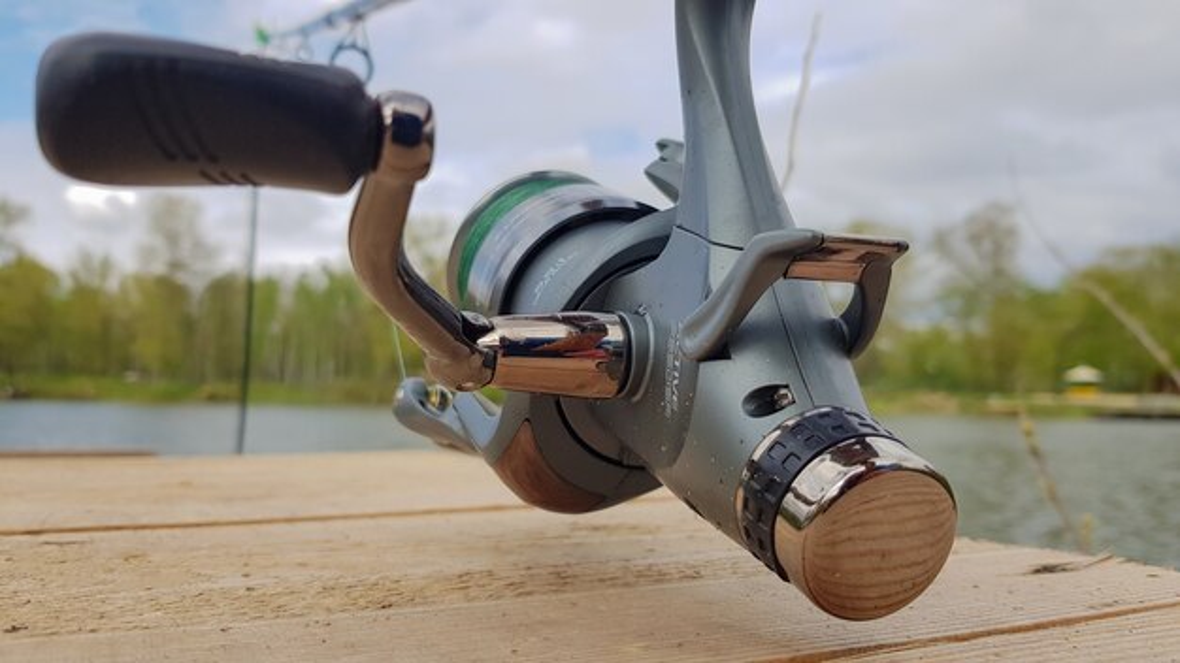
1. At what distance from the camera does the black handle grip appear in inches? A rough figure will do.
8 in
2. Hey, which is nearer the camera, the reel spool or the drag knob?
The drag knob
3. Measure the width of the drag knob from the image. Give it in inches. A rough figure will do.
1 in
